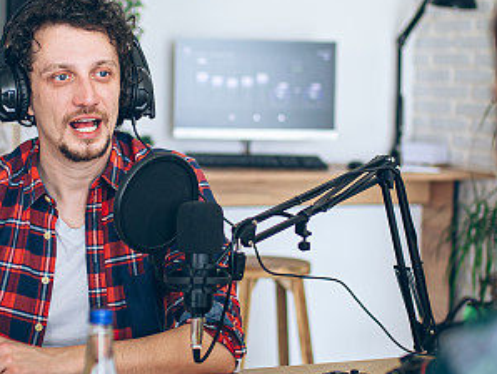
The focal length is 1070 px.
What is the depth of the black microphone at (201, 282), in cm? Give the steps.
Opposite edges: (187, 202), (205, 361)
Physical span across the line of sight ~ 20.2 cm
Apparent span = sqrt((205 - 187)**2 + (361 - 202)**2) = 160 px
Distance from the camera = focal length * physical span / apparent span = 1070 * 20.2 / 160 = 135.1 cm
